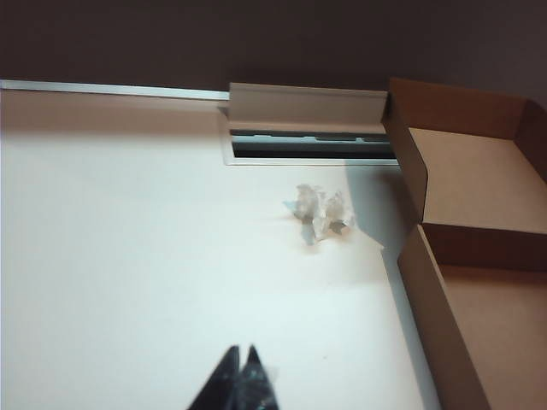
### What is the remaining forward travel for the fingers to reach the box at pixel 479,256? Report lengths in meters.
0.287m from the fingertips.

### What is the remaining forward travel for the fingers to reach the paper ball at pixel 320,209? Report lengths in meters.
0.324m from the fingertips.

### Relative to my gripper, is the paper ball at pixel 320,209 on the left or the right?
The answer is right.

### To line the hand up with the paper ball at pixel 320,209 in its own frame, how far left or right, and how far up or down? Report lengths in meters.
Shift 0.052m to the right and 0.141m down.

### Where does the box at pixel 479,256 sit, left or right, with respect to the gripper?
The box at pixel 479,256? right.

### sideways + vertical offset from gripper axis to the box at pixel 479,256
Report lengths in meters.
You'd move 0.225m to the right and 0.178m down.

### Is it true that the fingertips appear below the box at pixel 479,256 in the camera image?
Yes.

